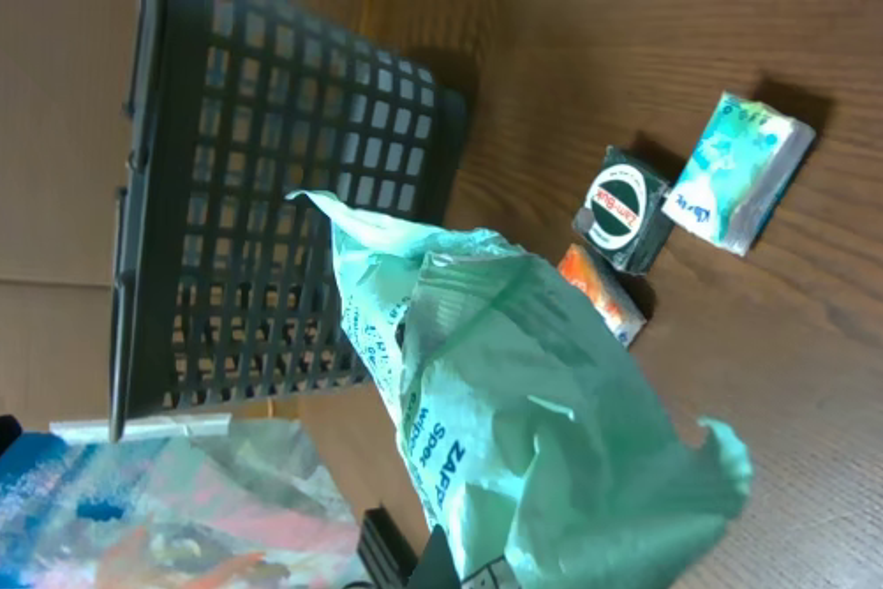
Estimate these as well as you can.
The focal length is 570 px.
Input: For someone looking through this camera's viewfinder, is the basket at 275,108 on their left or right?
A. right
B. left
Output: B
Input: Does hugging the left side of the frame give more or less clearance from the basket at 275,108 than hugging the right side?
A. less
B. more
Output: A
Input: Does the right half of the photo contain less or more of the package at 725,194 than the left half?
A. more
B. less
Output: A
